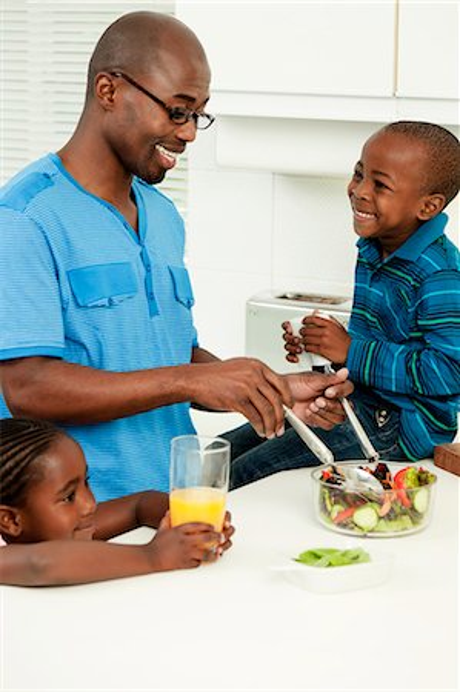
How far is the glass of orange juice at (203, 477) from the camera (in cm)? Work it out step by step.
Edges: (201, 436), (196, 523)
True size ≈ 11.8 cm
Apparent size = √((201 - 196)² + (523 - 436)²) = 87 px
Focal length ≈ 1810 px
Depth = focal length · true size / apparent size = 1810 · 11.8 / 87 = 245.5 cm
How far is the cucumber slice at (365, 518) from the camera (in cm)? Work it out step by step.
Edges: (365, 505), (365, 532)
True size ≈ 3.8 cm
Apparent size = 532 - 505 = 27 px
Depth = focal length · true size / apparent size = 1810 · 3.8 / 27 = 254.7 cm
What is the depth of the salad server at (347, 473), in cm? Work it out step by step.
Edges: (284, 414), (382, 492)
True size ≈ 18.1 cm
Apparent size = √((382 - 284)² + (492 - 414)²) = 125 px
Depth = focal length · true size / apparent size = 1810 · 18.1 / 125 = 262.1 cm
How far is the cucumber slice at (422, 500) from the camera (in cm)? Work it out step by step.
Edges: (424, 487), (418, 513)
True size ≈ 3.7 cm
Apparent size = √((424 - 418)² + (513 - 487)²) = 27 px
Depth = focal length · true size / apparent size = 1810 · 3.7 / 27 = 248.0 cm
